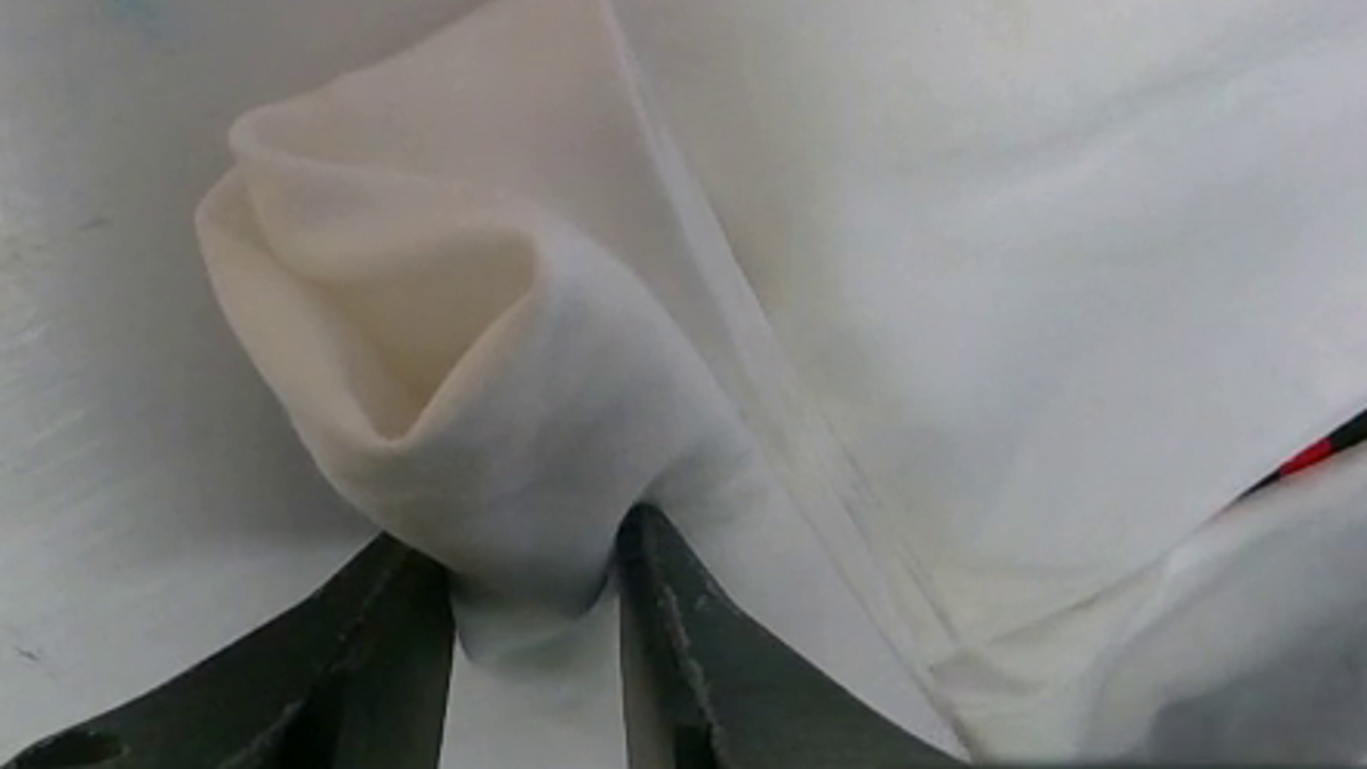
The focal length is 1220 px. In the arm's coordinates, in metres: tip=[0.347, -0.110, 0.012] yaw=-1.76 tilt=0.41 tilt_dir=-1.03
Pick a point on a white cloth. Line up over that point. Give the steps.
White cloth: pixel (928, 218)
Going straight down, the gripper lands at: (533, 527)
Gap right in the image ≈ 0.048 m
Gap up in the image ≈ 0.035 m
Image right, in the arm's axes = (cos(yaw), sin(yaw)) = (cos(-1.76), sin(-1.76)) = (-0.188, -0.982)
Image up, in the arm's axes = (-sin(yaw), cos(yaw)) = (0.982, -0.188)
Move = gap right × image right + gap up × image up = 0.048 × (-0.188, -0.982) + 0.035 × (0.982, -0.188) = (0.025, -0.054) m
Goal = tip + move = (0.347, -0.110) + (0.025, -0.054) = (0.372, -0.164) m
Distance to move = √(0.025² + (-0.054)²) = 0.060 m
Already lined up (within 0.02 m)? 0.060 ≥ 0.02, so no
